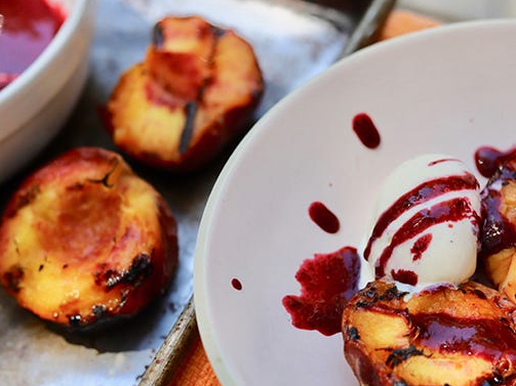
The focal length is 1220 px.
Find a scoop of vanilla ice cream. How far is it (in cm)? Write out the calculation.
Location: (426, 223)
Edge pixels: (406, 285), (447, 156)
Size in the image = √((447 − 406)² + (285 − 156)²) = 135 px
Real size ≈ 4.8 cm
Depth = focal length × real size / size in the image = 1220 × 4.8 / 135 = 43.4 cm
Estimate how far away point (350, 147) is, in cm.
47.4
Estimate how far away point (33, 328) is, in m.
0.475
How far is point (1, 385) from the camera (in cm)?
45.9
